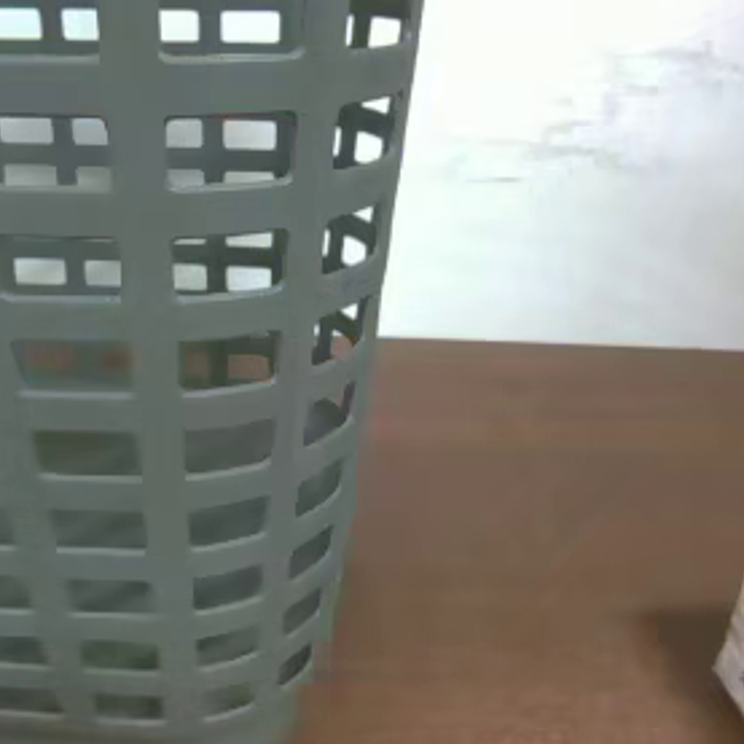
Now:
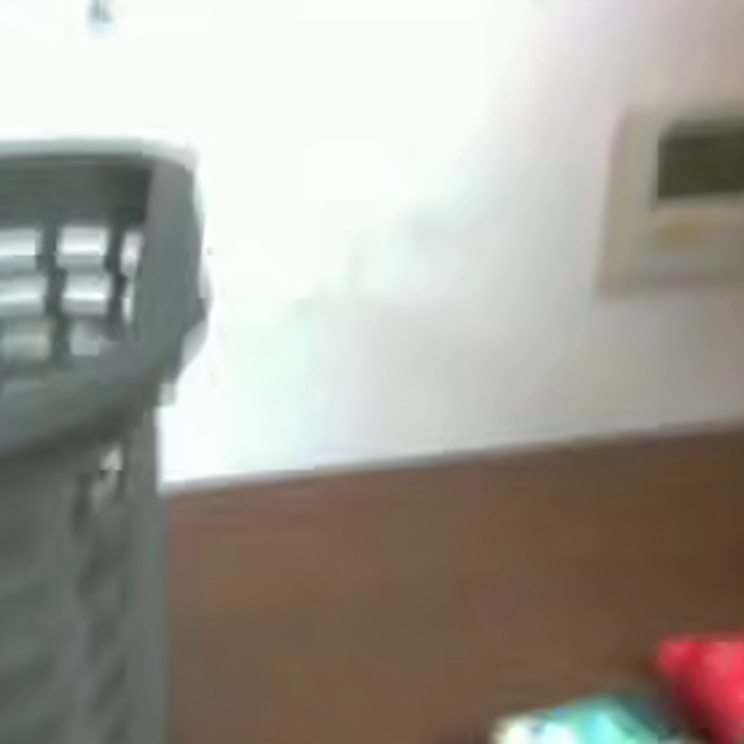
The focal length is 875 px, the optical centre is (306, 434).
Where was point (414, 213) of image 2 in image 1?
[696, 39]
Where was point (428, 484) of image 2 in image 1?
[658, 366]
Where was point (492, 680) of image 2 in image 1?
[729, 559]
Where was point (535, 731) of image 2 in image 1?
out of view
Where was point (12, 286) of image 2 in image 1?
[247, 24]
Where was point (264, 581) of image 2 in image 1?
[464, 428]
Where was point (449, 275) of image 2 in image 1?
[724, 121]
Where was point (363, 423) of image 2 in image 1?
[591, 291]
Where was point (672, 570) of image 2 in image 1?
out of view
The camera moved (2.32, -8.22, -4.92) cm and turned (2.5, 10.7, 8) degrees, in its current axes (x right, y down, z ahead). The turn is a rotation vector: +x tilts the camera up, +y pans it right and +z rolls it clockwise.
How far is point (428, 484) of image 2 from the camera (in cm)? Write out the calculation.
Same point in image 1: (658, 366)
Lens distortion: small
Without the rotation = (658, 366) rotated by (-2.5, -10.7, -8) degrees = (470, 372)
Disparity in y = 372 - 484 = -112 px
Pixels from centre = 372 - 434 = -62 px
Depth = (focal length × move down - pixels from centre × move ahead) / disparity = (875 × (-8.22) - (-62) × (-4.92)) / (-112) = (-7192.5 - 305.04) / (-112) = -7497.54 / (-112) = 66.9 cm
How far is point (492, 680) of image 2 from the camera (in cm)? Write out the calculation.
Same point in image 1: (729, 559)
Lens distortion: small
Without the rotation = (729, 559) rotated by (-2.5, -10.7, -8) degrees = (559, 543)
Disparity in y = 543 - 680 = -137 px
Pixels from centre = 543 - 434 = 109 px
Depth = (focal length × move down - pixels from centre × move ahead) / disparity = (875 × (-8.22) - 109 × (-4.92)) / (-137) = (-7192.5 - (-536.28)) / (-137) = -6656.22 / (-137) = 48.6 cm
